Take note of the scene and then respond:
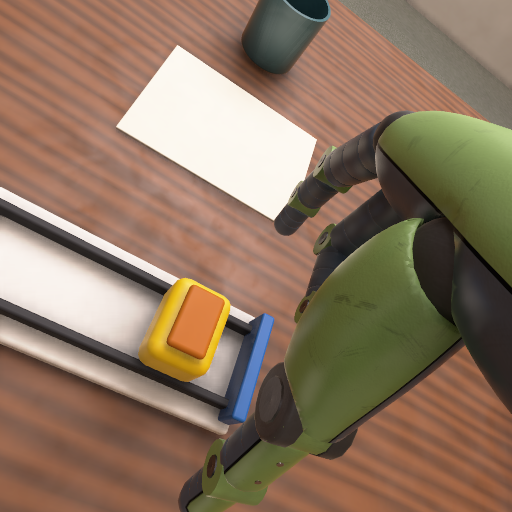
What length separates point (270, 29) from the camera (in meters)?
0.410

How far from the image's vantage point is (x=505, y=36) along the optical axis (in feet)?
9.035

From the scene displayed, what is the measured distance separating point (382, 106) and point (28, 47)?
411 millimetres

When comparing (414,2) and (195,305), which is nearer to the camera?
(195,305)

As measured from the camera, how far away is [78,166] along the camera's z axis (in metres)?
0.303

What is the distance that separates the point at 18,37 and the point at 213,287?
0.250 m

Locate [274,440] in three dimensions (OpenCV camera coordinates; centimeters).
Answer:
(0.5, 4.6, 10.2)

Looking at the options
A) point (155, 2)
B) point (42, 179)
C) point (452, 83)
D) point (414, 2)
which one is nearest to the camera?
point (42, 179)

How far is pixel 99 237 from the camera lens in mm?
289

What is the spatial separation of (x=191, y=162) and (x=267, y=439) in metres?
0.283

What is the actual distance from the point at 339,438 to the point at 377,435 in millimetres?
265

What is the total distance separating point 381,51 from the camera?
60.0 cm

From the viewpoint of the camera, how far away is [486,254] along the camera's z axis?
6.5 centimetres

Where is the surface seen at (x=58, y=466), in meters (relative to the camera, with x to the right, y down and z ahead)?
(-0.109, 0.117, 0.226)

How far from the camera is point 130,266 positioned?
268 mm

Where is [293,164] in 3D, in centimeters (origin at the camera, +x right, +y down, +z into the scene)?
(3.8, -9.2, 40.9)

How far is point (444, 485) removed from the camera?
1.128 feet

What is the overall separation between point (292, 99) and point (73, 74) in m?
0.227

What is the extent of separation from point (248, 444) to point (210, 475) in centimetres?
2.4

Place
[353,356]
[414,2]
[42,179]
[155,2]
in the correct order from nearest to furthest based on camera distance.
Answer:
[353,356] → [42,179] → [155,2] → [414,2]

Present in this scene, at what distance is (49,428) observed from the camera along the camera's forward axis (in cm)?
23.1

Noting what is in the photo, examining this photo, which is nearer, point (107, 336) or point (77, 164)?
point (107, 336)
